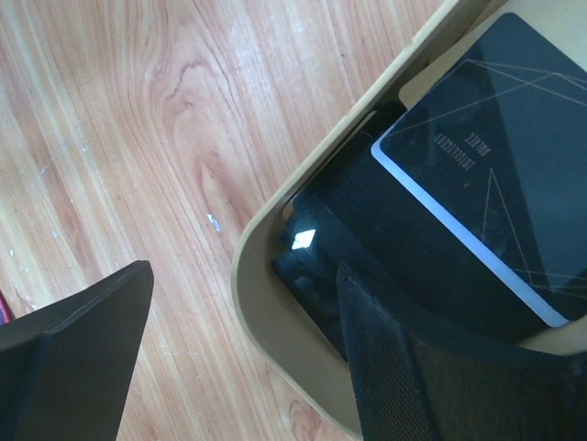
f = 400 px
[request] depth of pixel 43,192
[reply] about 209 millimetres
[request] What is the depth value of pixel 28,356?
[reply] about 66 millimetres
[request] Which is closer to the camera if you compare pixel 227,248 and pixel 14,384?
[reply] pixel 14,384
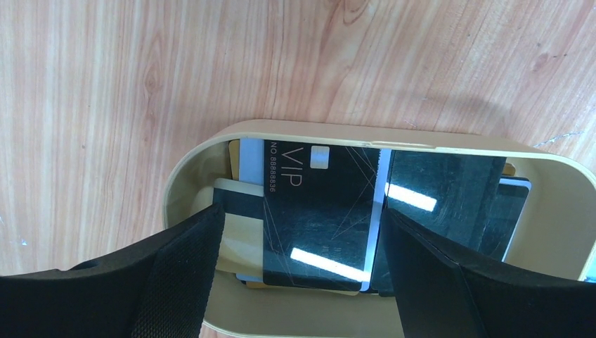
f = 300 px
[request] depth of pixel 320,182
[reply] about 146 millimetres
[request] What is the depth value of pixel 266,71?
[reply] about 148 millimetres
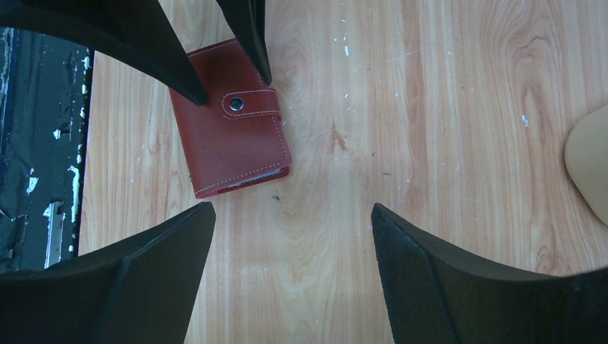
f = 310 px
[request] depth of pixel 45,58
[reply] about 257 millimetres
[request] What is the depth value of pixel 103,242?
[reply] about 239 millimetres
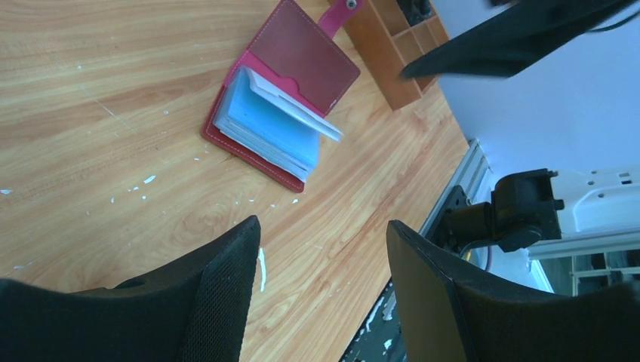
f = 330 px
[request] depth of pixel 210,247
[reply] about 107 millimetres
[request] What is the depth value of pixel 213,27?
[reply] about 294 millimetres
